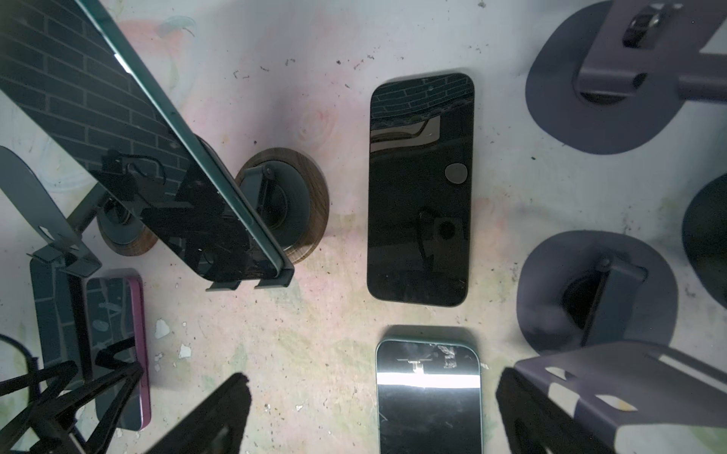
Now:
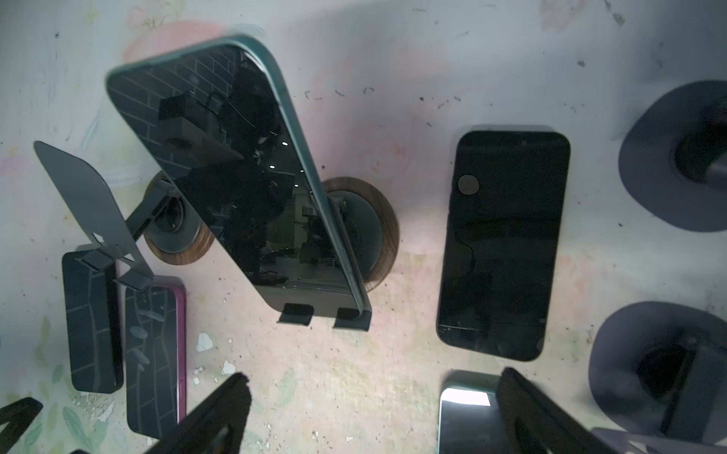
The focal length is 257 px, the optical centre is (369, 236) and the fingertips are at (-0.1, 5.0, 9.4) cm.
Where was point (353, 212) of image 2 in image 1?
[280, 180]
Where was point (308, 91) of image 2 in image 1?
[237, 71]
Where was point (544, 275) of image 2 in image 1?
[463, 219]
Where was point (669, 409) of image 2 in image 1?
[584, 331]
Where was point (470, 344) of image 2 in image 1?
[399, 295]
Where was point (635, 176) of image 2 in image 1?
[543, 108]
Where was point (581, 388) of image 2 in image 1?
[511, 329]
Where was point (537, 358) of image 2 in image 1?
[464, 302]
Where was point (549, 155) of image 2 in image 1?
[454, 96]
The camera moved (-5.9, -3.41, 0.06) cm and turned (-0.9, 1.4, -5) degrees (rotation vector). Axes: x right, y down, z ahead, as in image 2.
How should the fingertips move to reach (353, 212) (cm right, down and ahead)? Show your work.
In image 1: (280, 180)
Lens distortion: small
With the camera's turn undone = (280, 180) rotated by (0.9, -1.4, 5) degrees = (278, 167)
Disparity in x = 278 - 353 = -75 px
Pixels from centre = 278 - 369 = -91 px
Depth = (focal length * move right - pixels from centre * move ahead) / disparity = (257 * (-5.9) - (-91) * 0.06) / (-75) = (-1516.3 - (-5.46)) / (-75) = -1510.84 / (-75) = 20.1 cm
Right of the camera ~ -1.2 cm
Down from the camera ~ -1.7 cm
From the fingertips = (right, down, depth) - fingertips = (-1.2, -1.7, 20.1) - (-0.1, 5.0, 9.4) = (-1.1, -6.7, 10.7) cm
Would closing now pinch that exact spot? no
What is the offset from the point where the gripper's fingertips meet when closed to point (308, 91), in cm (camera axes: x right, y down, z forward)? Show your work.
In image 1: (237, 71)
Lens distortion: small
With the camera's turn undone = (237, 71) rotated by (0.9, -1.4, 5) degrees = (243, 52)
Disparity in x = 243 - 308 = -65 px
Pixels from centre = 243 - 369 = -126 px
Depth = (focal length * move right - pixels from centre * move ahead) / disparity = (257 * (-5.9) - (-126) * 0.06) / (-65) = (-1516.3 - (-7.56)) / (-65) = -1508.74 / (-65) = 23.2 cm
Right of the camera ~ -5.5 cm
Down from the camera ~ -12.4 cm
From the fingertips = (right, down, depth) - fingertips = (-5.5, -12.4, 23.2) - (-0.1, 5.0, 9.4) = (-5.4, -17.4, 13.8) cm
Would closing now pinch that exact spot? no
